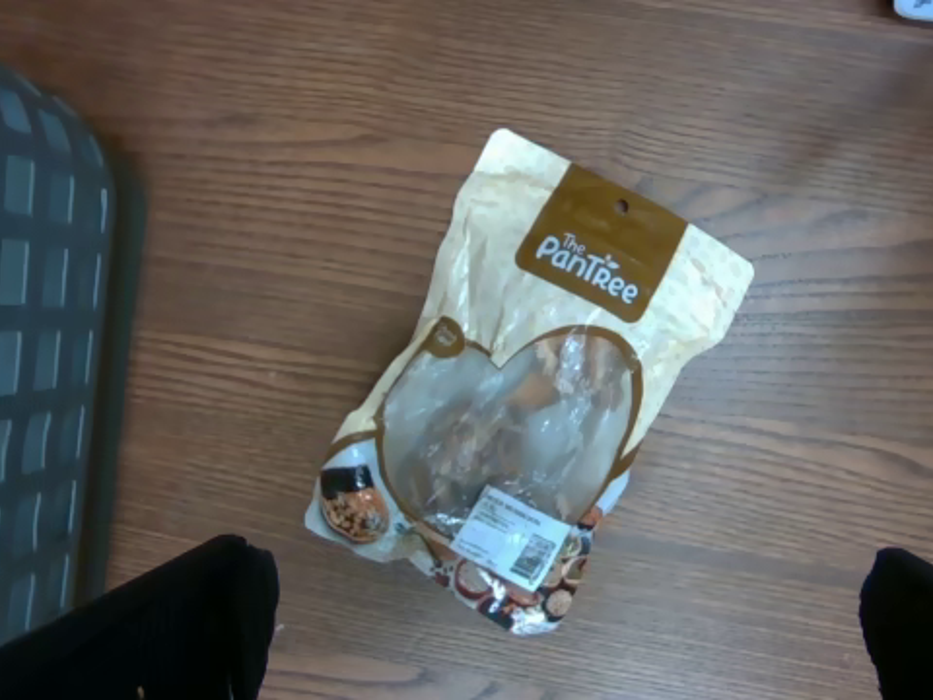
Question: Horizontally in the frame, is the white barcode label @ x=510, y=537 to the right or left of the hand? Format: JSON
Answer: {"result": "left"}

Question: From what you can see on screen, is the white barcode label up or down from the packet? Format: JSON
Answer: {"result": "down"}

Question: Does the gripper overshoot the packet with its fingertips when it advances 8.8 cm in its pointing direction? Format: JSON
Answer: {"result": false}

